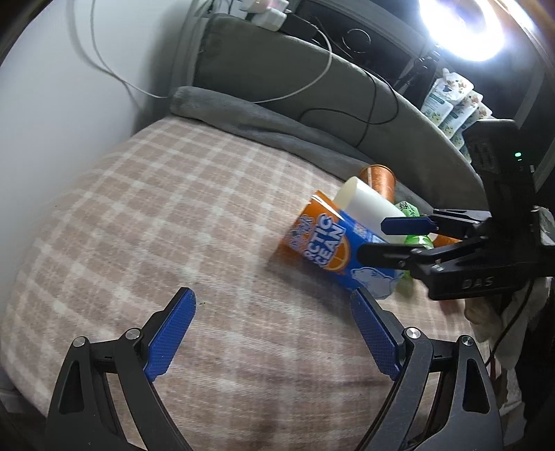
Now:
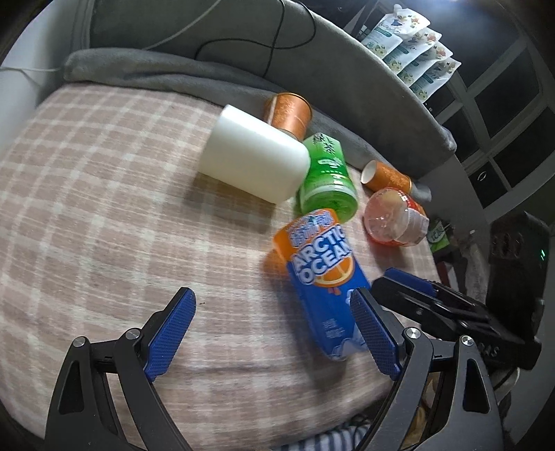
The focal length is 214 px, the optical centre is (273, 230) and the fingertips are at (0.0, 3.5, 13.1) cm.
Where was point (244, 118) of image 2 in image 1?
[367, 188]
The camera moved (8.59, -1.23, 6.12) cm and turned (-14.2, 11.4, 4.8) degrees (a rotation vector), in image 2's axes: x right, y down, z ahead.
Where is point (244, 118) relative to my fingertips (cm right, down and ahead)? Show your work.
In image 1: (367, 188)
Lens distortion: too large to triangulate
Depth by eye ≈ 16.9 cm
Right of the camera ≈ -2.6 cm
Down from the camera ≈ -9.9 cm
Offset = (right, down, depth) - fingertips = (-2.6, -9.9, 16.9) - (0.0, 3.5, 13.1) = (-2.6, -13.4, 3.8) cm
Is that point where the fingertips would close? no
